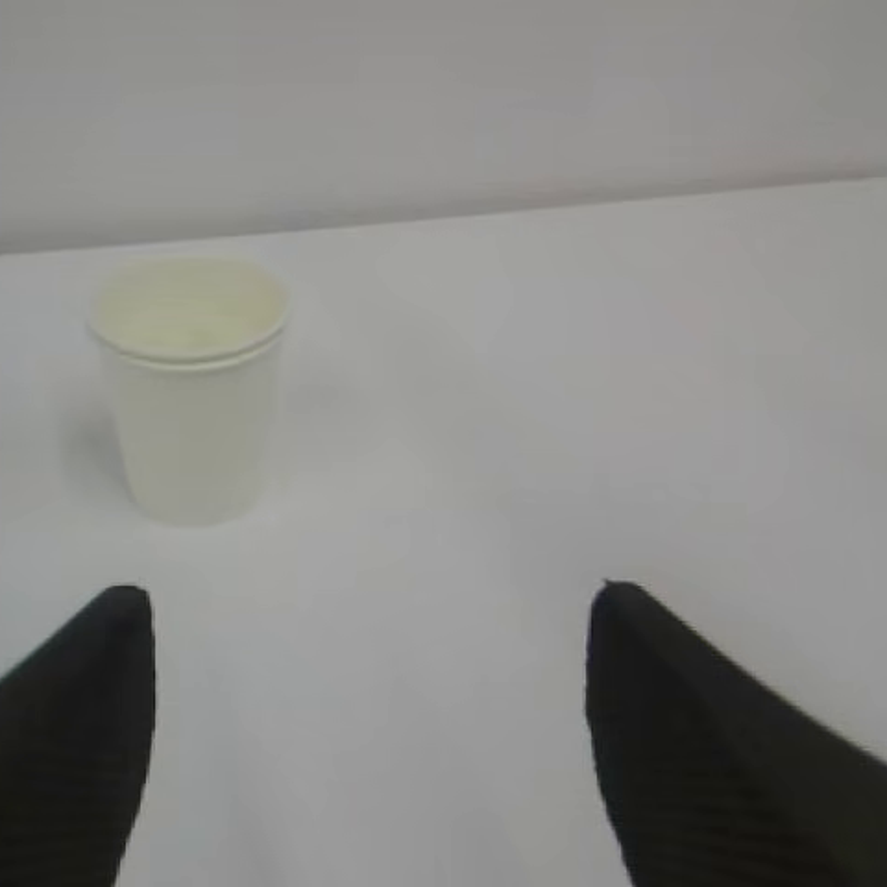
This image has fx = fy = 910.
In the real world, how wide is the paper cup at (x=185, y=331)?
About 5.7 centimetres.
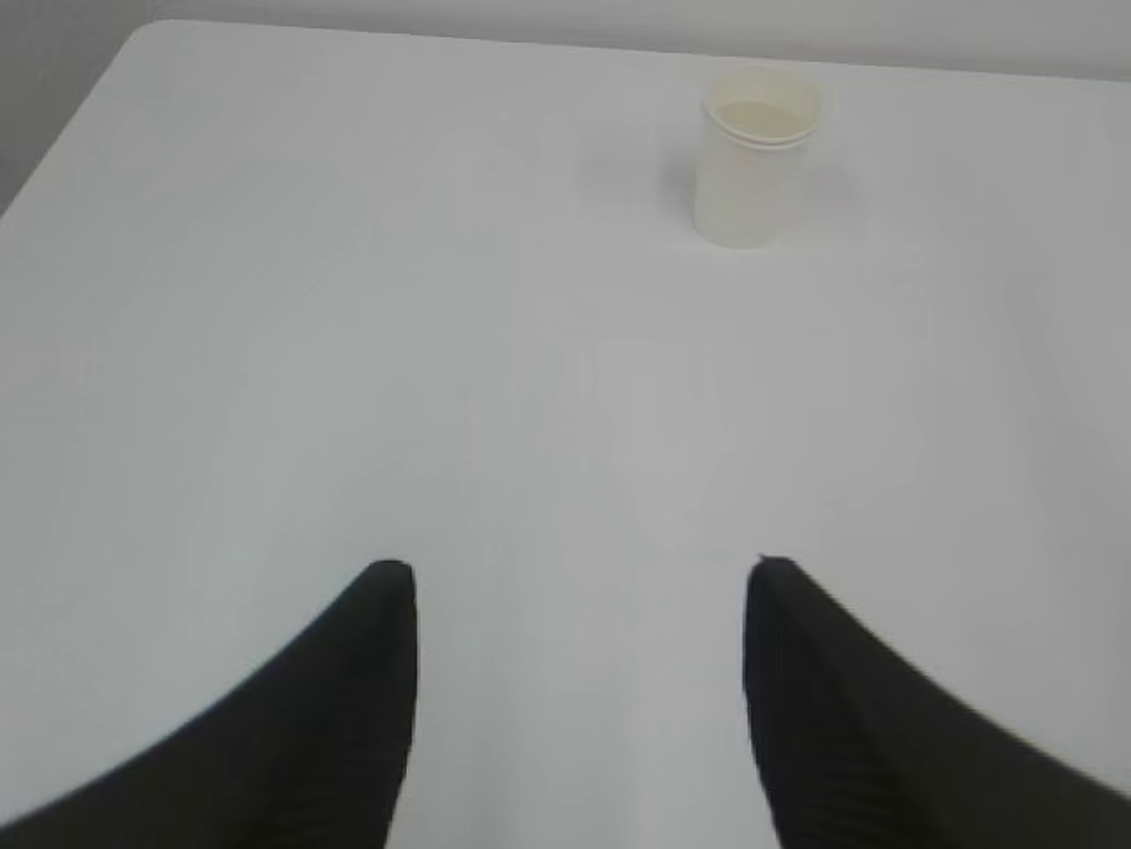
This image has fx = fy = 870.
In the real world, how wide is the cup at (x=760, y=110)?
About 5.7 centimetres.
